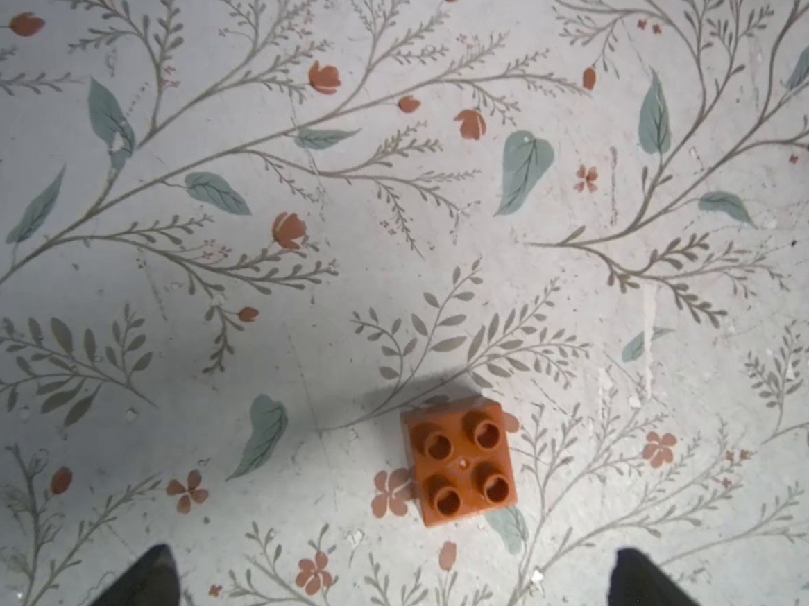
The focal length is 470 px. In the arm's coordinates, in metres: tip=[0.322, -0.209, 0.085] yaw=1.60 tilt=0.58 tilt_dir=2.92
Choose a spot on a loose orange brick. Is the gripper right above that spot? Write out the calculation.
Loose orange brick: at (461, 462)
Going straight down, the gripper lands at: (377, 482)
Error right in the picture ≈ 0.025 m
Error up in the picture ≈ 0.009 m
Picture right, in the arm's axes = (cos(yaw), sin(yaw)) = (cos(1.60), sin(1.60)) = (-0.029, 1.000)
Picture up, in the arm's axes = (-sin(yaw), cos(yaw)) = (-1.000, -0.029)
Move = error right × picture right + error up × picture up = 0.025 × (-0.029, 1.000) + 0.009 × (-1.000, -0.029) = (-0.010, 0.025) m
Goal = tip + move = (0.322, -0.209) + (-0.010, 0.025) = (0.312, -0.184) m
Distance to move = √((-0.010)² + 0.025²) = 0.027 m
Lined up (within 0.02 m)? 0.027 ≥ 0.02, so no
